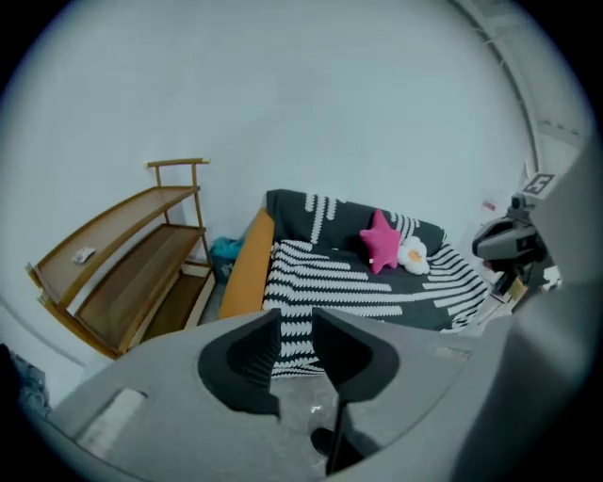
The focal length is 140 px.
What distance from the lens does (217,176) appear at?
28.29 inches

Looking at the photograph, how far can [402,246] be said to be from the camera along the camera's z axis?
91.7 centimetres

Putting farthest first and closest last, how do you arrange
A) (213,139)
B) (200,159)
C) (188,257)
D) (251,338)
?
(188,257) → (213,139) → (200,159) → (251,338)

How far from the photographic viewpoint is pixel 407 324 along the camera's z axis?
506 mm

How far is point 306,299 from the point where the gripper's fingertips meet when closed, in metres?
0.47

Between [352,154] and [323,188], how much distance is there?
0.26 metres

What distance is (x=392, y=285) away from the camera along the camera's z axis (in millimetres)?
685

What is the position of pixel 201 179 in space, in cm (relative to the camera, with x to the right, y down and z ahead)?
(-58.9, -35.6, 71.3)

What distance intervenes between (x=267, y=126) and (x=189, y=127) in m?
0.44

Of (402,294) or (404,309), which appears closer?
(404,309)

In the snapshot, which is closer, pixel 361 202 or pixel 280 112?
pixel 280 112

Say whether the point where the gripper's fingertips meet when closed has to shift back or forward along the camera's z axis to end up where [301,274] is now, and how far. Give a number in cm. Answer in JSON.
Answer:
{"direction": "forward", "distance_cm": 54.0}

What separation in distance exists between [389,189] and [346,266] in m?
0.59

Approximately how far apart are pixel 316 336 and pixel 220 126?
3.046ft

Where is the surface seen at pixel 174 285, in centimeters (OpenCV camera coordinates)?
(-88.7, 33.5, 78.9)

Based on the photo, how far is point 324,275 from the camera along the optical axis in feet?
2.21

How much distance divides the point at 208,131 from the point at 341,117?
712mm

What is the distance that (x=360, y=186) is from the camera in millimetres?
807

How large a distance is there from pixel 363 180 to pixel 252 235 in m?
0.71

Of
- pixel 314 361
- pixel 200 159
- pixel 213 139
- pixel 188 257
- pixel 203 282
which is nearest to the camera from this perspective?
pixel 314 361

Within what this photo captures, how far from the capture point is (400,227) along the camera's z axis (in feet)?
2.98

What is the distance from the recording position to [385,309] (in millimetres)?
554

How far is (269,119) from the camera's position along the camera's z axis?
1.930ft

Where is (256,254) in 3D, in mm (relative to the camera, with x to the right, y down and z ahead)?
(-159, 59, 508)

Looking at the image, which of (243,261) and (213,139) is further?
(213,139)

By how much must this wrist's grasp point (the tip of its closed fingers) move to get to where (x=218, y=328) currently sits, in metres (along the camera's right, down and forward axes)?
(-0.055, -0.002, -0.043)

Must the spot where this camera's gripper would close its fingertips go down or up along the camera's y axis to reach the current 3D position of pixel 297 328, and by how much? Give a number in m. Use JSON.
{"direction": "down", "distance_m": 0.258}
